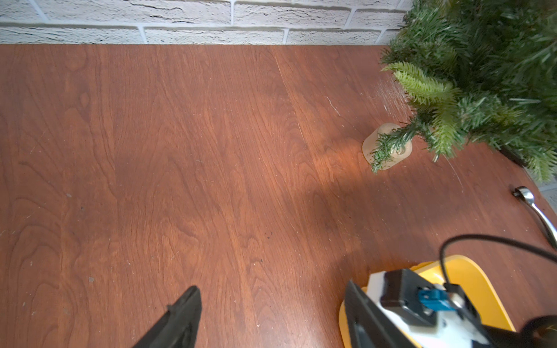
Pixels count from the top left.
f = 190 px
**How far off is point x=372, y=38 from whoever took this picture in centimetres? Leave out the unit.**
56.0

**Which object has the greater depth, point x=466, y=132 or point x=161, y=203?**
point x=161, y=203

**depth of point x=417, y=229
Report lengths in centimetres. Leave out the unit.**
37.2

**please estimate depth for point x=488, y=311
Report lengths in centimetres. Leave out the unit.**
29.1

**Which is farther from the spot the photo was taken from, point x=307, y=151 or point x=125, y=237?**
point x=307, y=151

